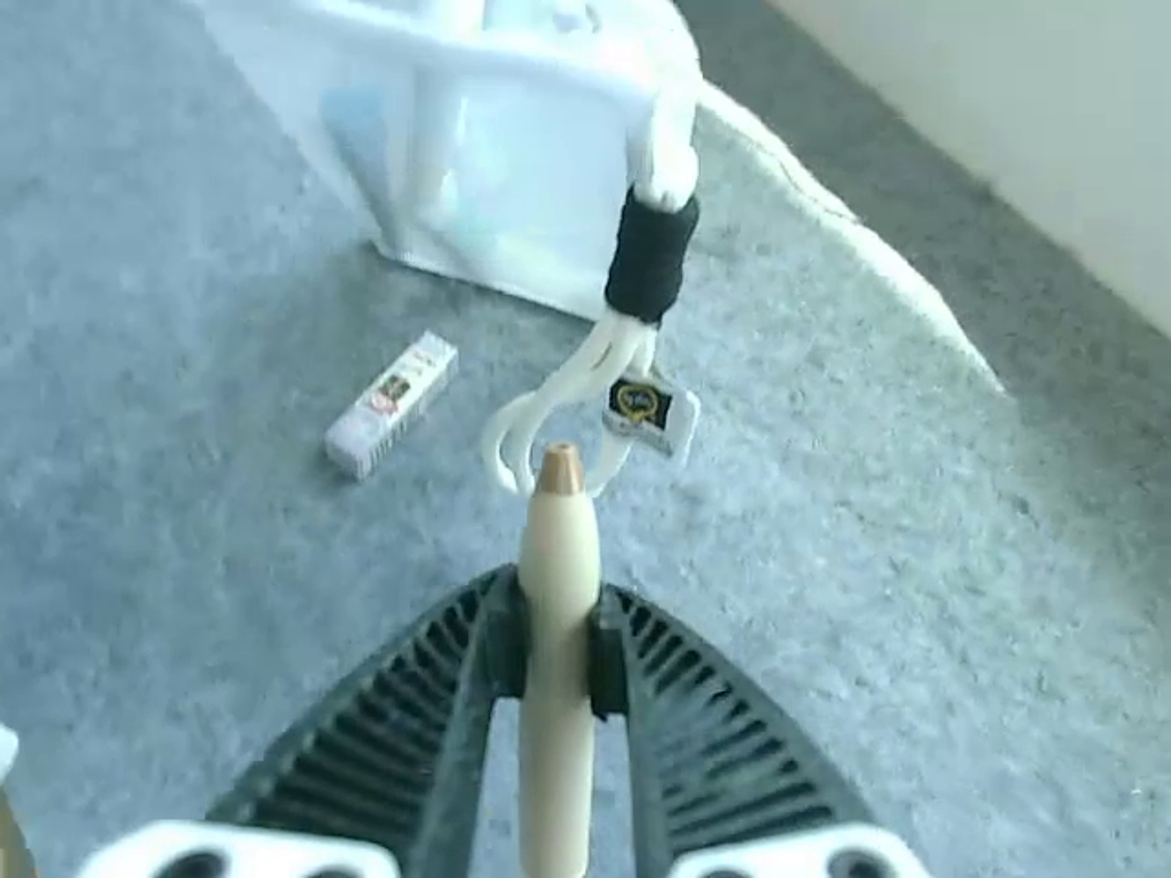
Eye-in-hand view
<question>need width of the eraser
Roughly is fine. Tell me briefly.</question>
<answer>Close to 2 centimetres.</answer>
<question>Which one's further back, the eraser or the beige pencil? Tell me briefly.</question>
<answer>The more distant is the eraser.</answer>
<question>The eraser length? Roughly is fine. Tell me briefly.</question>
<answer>Looks like 6 centimetres.</answer>
